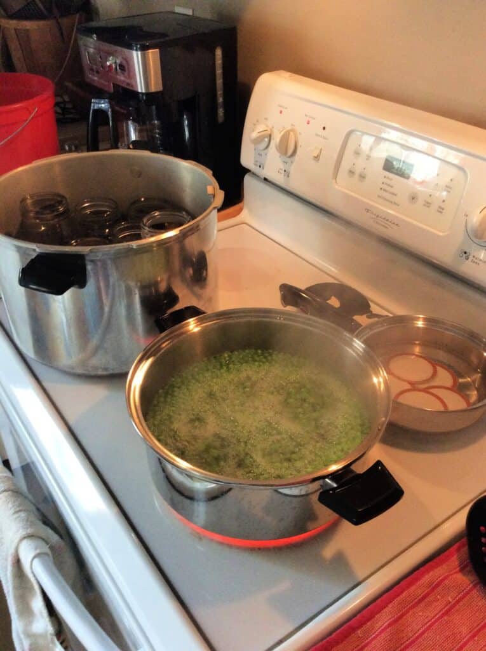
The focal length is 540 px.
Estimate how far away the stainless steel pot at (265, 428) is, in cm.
47.3
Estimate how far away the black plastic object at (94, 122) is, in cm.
99.3
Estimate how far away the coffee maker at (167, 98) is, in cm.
95.9
